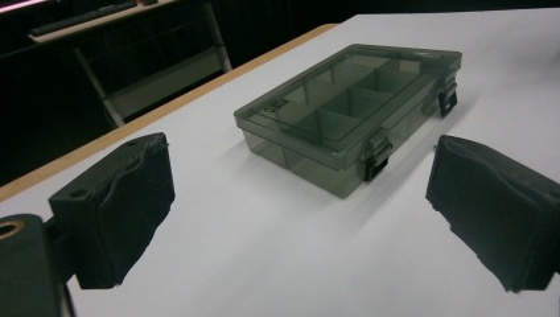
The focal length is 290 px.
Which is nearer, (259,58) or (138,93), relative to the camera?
(259,58)

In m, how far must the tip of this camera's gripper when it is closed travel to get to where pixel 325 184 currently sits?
0.124

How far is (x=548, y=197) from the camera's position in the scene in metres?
0.060

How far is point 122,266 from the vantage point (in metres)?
0.071

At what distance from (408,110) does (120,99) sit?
1.618m

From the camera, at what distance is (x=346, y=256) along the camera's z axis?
186 millimetres

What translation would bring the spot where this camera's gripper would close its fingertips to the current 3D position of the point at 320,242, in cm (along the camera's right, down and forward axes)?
(1.8, 5.6, 8.7)

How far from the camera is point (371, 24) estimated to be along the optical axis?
1.960 feet

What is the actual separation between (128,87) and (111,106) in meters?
0.144

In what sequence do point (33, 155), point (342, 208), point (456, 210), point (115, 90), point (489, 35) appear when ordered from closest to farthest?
point (456, 210) → point (342, 208) → point (489, 35) → point (33, 155) → point (115, 90)

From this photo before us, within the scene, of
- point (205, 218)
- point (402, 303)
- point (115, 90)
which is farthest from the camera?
point (115, 90)

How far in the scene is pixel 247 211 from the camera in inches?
9.29

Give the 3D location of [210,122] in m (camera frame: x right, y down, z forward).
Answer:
(-0.093, -0.049, 0.383)

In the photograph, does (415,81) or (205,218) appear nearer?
(205,218)

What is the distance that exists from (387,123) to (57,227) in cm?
21.5

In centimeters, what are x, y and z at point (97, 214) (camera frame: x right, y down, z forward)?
(-4.1, 1.2, 6.3)

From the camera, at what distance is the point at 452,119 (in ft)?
0.921

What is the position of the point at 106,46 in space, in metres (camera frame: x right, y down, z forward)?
(-0.918, -0.590, 1.501)

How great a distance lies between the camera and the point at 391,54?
328 millimetres

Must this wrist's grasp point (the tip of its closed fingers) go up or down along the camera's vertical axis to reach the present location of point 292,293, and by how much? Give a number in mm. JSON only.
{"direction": "down", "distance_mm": 80}

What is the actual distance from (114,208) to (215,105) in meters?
0.371

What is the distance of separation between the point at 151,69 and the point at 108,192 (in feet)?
6.037

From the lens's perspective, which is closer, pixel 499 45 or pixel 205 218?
pixel 205 218

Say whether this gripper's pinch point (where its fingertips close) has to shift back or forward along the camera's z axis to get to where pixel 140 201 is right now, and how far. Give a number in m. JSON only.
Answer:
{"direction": "back", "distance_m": 0.033}

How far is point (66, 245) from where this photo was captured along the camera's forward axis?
62mm

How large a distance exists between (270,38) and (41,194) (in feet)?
6.188

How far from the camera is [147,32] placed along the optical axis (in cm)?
159.8
